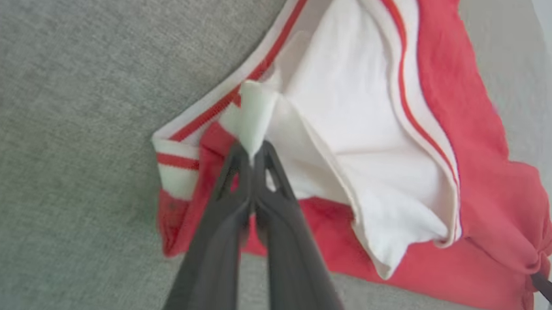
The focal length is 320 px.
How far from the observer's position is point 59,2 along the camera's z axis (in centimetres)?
7.8

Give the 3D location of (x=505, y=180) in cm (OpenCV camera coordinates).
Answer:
(17.8, 1.9, 26.6)

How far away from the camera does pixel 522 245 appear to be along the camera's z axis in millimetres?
291

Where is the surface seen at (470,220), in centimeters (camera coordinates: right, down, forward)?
(13.4, 4.5, 23.7)

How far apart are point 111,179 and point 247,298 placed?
81 millimetres

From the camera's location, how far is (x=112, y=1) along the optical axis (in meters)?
0.086

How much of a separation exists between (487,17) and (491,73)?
43 mm

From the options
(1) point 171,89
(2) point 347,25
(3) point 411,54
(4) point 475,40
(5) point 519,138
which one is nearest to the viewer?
(1) point 171,89

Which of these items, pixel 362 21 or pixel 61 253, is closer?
pixel 61 253

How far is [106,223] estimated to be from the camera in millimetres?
100

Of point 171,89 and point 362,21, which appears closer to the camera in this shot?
point 171,89

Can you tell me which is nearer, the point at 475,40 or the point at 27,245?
the point at 27,245

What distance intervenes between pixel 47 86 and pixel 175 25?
0.142 ft

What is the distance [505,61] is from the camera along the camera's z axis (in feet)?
0.933

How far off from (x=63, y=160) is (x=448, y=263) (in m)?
0.252

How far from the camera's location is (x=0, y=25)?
7.1 cm

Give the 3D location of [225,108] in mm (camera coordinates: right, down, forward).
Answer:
(-18, -17, 111)

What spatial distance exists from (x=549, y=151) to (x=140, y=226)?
478 millimetres

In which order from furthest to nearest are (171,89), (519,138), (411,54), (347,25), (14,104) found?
(519,138) → (411,54) → (347,25) → (171,89) → (14,104)

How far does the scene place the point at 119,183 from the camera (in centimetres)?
9.9

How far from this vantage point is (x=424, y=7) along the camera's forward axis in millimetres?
153

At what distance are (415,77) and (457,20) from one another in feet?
0.187

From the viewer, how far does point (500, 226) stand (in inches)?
10.36
